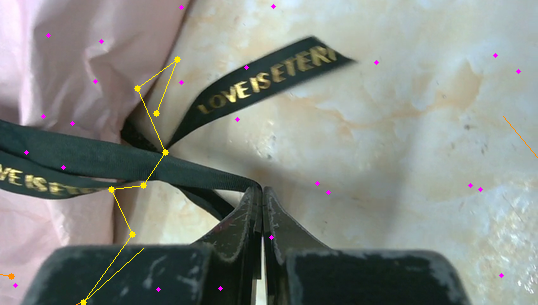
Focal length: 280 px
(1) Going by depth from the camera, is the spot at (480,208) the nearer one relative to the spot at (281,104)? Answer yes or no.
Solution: Yes.
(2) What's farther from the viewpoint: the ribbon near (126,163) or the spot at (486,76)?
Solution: ribbon near (126,163)
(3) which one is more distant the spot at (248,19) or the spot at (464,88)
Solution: spot at (248,19)
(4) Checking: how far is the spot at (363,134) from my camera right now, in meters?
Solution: 0.140
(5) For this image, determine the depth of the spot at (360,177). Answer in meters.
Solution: 0.141
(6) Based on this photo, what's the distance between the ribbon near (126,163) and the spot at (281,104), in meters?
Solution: 0.095
